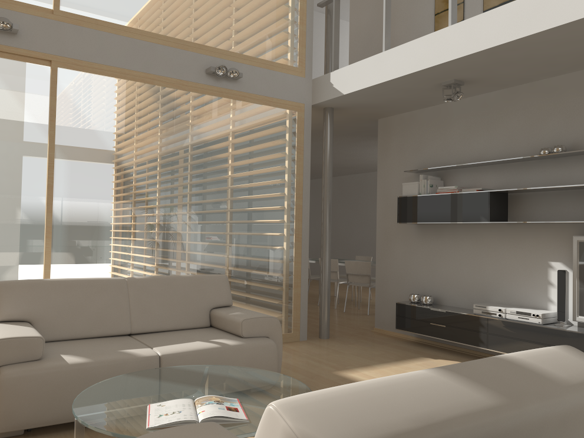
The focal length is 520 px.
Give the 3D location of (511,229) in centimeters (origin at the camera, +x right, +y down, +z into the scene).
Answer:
(214, 10, 511)

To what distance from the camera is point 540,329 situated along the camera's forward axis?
4.52 metres

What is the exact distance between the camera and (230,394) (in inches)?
106

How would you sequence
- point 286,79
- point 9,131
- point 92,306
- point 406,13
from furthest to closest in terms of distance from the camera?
1. point 406,13
2. point 286,79
3. point 9,131
4. point 92,306

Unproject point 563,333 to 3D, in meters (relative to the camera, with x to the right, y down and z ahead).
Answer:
(2.26, 0.96, 4.36)

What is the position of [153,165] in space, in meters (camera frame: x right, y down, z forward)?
(-1.32, -0.51, 4.97)

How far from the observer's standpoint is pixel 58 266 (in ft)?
14.7

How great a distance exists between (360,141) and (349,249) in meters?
4.95

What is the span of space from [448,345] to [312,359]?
1633mm

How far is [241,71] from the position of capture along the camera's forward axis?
553 cm

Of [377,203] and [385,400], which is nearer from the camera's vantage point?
[385,400]

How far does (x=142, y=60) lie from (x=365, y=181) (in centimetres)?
819

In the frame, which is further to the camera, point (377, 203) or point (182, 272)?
point (377, 203)

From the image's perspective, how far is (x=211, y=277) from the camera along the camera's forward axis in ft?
14.5

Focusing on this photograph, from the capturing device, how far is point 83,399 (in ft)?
8.43

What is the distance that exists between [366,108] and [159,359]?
3.94 meters

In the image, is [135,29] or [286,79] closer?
[135,29]

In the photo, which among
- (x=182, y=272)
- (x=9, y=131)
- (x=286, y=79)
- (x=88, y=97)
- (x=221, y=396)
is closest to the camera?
(x=221, y=396)

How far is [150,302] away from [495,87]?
12.6 feet

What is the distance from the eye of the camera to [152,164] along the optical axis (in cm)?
497

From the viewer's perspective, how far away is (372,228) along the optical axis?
12214 mm

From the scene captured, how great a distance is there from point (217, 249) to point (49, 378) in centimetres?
250

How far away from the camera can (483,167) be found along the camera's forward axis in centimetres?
540
